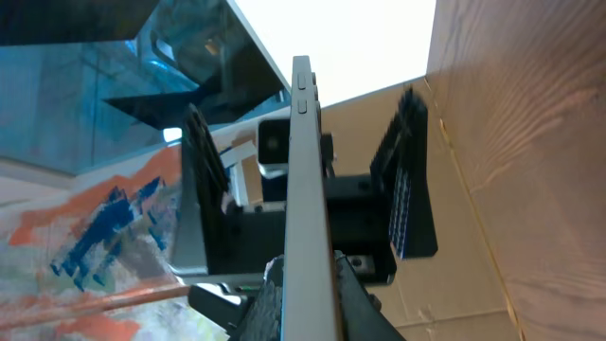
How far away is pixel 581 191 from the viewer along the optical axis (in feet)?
1.061

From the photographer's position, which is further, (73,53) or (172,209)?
(172,209)

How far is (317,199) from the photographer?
90 millimetres

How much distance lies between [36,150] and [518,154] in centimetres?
133.4

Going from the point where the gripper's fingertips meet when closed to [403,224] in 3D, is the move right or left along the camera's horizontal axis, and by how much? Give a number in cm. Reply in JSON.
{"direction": "right", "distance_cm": 5.1}

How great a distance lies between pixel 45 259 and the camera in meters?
1.176

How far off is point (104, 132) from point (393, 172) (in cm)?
106.0

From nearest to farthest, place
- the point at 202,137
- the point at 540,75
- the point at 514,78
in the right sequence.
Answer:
the point at 202,137 → the point at 540,75 → the point at 514,78

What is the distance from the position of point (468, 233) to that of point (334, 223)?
654 mm

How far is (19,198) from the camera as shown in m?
1.213

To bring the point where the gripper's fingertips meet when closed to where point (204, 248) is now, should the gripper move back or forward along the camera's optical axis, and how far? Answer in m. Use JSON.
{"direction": "forward", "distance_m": 0.054}

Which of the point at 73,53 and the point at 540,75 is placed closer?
the point at 540,75

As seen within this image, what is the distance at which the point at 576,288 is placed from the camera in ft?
1.256

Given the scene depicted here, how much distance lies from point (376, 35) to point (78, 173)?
48.41 inches

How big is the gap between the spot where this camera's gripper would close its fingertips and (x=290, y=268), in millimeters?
25

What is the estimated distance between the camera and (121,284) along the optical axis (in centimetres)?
104.2

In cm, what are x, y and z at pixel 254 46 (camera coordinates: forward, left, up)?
(71.9, 10.8, 28.6)

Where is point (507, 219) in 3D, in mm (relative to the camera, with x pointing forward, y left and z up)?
(540, -369, -90)

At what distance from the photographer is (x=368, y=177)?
0.201 metres

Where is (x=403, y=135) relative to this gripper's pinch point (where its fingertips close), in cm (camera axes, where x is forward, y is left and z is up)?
(4.3, -4.7, 5.0)

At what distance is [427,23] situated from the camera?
25.94 inches

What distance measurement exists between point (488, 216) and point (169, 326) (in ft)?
3.103

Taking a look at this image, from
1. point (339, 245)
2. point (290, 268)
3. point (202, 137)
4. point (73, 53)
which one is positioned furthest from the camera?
point (73, 53)

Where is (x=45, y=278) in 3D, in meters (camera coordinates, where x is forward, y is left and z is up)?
(1.155, 0.966, -0.418)

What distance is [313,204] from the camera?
8.8cm

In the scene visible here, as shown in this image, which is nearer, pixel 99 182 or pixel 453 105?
pixel 453 105

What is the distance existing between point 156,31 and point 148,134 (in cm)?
46.7
